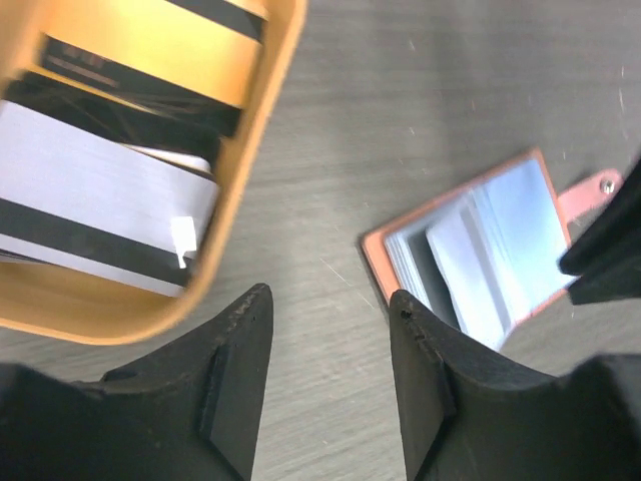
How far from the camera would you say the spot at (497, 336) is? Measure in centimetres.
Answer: 26.3 centimetres, roughly.
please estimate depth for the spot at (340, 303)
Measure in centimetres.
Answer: Estimated at 24.3 centimetres.
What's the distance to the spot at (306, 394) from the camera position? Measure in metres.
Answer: Maybe 0.235 metres.
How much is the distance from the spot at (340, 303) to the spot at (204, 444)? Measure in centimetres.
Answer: It comes to 17.2 centimetres.
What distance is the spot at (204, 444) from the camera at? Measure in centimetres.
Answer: Maybe 7.3 centimetres.
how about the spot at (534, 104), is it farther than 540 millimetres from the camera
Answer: No.
